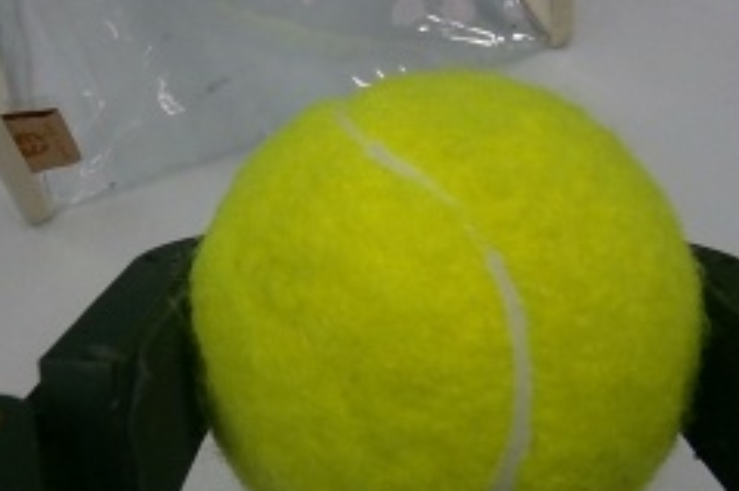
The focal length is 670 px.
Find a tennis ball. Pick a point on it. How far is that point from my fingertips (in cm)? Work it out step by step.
Where the fingertips would meet: at (429, 282), depth ≈ 11.2 cm
Tennis ball: at (446, 282), depth ≈ 6.7 cm
Ahead = object depth - fingertip depth = 6.7 - 11.2 = -4.5 cm
Right of the fingertips ≈ -0.2 cm
Down from the fingertips ≈ -0.3 cm
Total distance = sqrt(ahead^2 + right^2 + down^2) = sqrt((-4.5)^2 + (-0.2)^2 + (-0.3)^2) = 4.5 cm
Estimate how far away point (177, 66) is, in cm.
30.2
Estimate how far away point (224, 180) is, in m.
0.279
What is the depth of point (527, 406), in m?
0.067
